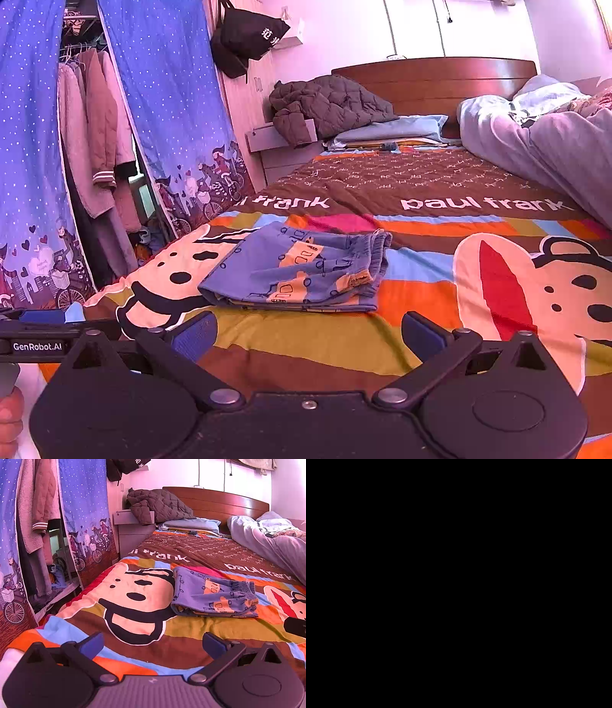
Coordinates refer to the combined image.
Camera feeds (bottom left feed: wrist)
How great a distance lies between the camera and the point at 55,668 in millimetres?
54

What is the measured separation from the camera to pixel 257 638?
238mm

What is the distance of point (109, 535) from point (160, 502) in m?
0.677

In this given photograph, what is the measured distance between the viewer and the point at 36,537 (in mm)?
595

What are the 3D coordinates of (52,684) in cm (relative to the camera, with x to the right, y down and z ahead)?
(-4.2, 4.1, 4.4)

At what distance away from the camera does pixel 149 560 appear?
24.30 inches

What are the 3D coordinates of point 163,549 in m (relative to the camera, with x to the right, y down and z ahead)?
(0.052, -0.173, 0.772)

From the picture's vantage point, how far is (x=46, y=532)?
737 millimetres

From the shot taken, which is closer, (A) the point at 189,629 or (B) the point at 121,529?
(A) the point at 189,629

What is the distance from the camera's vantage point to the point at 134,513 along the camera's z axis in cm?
139.2

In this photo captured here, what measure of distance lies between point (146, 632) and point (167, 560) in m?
0.444

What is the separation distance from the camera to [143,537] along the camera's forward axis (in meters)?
1.598

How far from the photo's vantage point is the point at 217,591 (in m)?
0.378

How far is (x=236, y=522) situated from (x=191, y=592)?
138.1 centimetres

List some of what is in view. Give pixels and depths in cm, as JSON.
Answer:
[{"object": "blue patterned pants", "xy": [212, 595], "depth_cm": 34.7}, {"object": "wooden headboard", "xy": [224, 503], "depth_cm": 163.7}, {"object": "colourful bedspread", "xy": [143, 634], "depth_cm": 25.0}, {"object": "dark quilted jacket", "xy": [157, 505], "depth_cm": 141.2}, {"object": "grey duvet", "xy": [280, 551], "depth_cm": 66.3}]

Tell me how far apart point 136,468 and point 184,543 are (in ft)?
3.134

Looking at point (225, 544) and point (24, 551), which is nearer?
point (24, 551)

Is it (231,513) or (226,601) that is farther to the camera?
(231,513)
